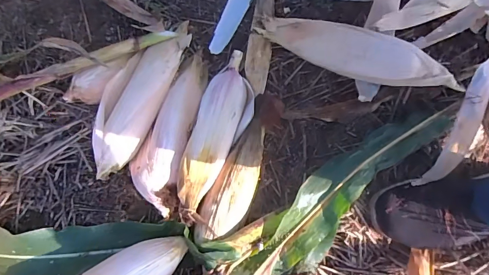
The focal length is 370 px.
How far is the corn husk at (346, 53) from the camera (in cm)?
55.7
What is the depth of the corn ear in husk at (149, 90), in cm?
55.4
